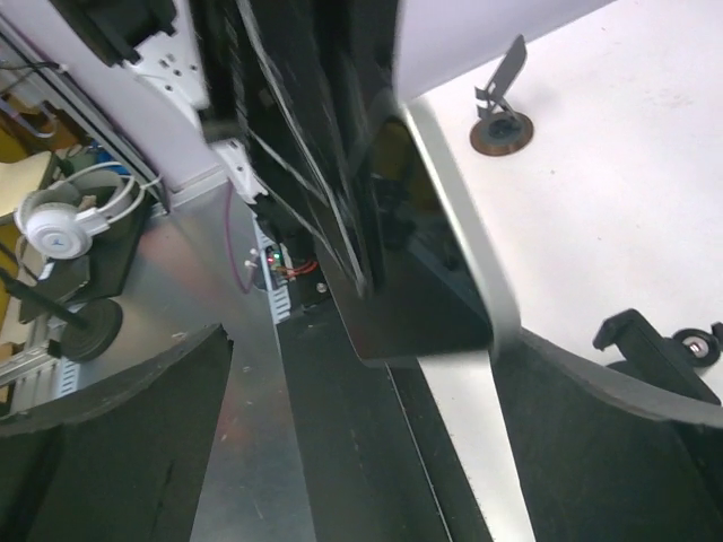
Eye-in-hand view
Distance of point column 111, row 78 from the lens in millimetres?
691 millimetres.

Find the depth of point column 3, row 338. Measure in millimetres.
827 millimetres.

Of point column 0, row 162 and point column 64, row 256, which has the smaller depth?
Point column 64, row 256.

